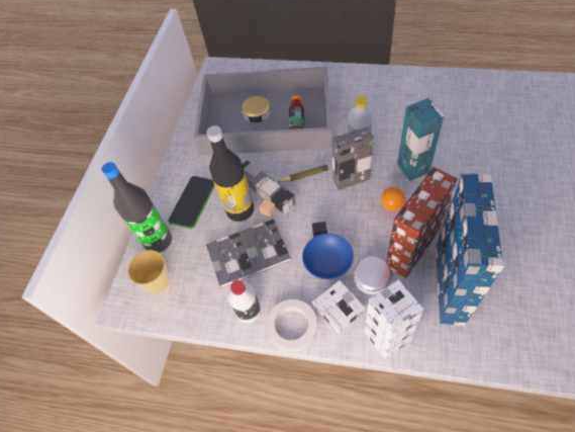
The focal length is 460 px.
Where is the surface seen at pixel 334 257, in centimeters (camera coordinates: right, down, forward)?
(11.5, 10.1, 111.3)

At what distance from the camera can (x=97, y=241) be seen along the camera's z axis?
3.795 ft

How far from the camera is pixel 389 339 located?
2.846ft

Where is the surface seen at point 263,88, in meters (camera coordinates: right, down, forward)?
(-0.076, -0.401, 1.445)

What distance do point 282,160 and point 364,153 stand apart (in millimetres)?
265

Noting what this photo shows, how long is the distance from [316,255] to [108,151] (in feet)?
1.914

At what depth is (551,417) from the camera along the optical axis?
1425 millimetres

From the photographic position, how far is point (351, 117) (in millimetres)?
1184

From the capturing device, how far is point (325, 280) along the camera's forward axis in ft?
3.568

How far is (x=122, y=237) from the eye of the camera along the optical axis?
1.273 metres

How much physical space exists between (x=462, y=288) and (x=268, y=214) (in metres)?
0.530

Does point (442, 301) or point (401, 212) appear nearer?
point (401, 212)

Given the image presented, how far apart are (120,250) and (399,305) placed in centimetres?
79.2

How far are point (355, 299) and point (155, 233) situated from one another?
1.631 ft

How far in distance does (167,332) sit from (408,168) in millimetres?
719

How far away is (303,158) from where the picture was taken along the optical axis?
129.4cm

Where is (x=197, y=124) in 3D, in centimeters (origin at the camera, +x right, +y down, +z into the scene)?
(-25.3, -25.6, 130.0)

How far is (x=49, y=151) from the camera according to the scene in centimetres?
225.8

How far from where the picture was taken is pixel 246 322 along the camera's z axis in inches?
41.25
